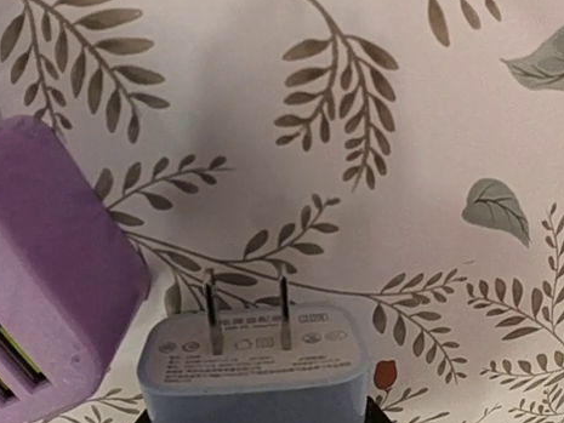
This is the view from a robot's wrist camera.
The spot at (x=473, y=133) lies at roughly 0.080 meters from the camera.
By my estimate, the spot at (x=522, y=296) is 0.094 meters from the camera.
From the viewpoint of this photo, the spot at (x=21, y=152) is 0.059 meters away.
The spot at (x=391, y=312) sits 0.091 meters from the camera.
The distance between the lens and the spot at (x=56, y=15) is 0.066 meters.
Between the spot at (x=370, y=399) and the spot at (x=277, y=413), the more distant from the lens is the spot at (x=370, y=399).
